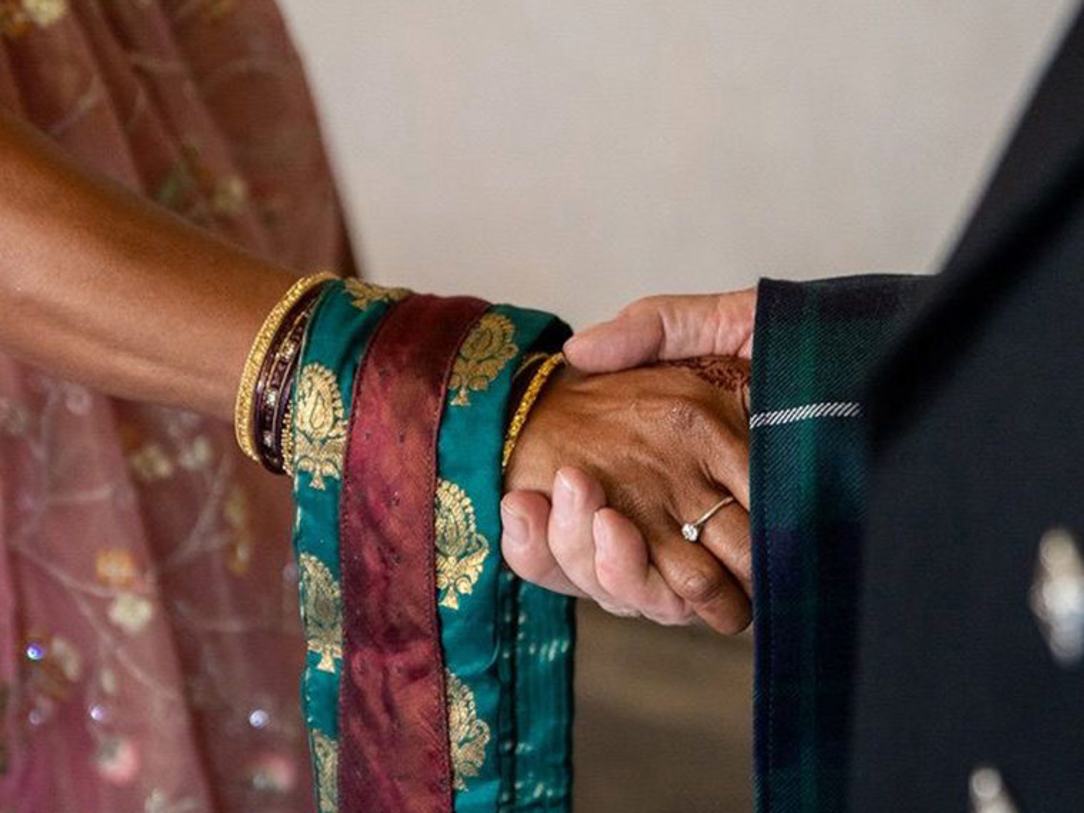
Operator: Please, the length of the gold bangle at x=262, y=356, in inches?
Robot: around 2.5 inches
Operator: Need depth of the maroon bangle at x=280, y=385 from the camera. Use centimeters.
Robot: around 80.7 centimeters
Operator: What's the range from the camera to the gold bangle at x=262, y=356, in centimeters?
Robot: around 80.9 centimeters
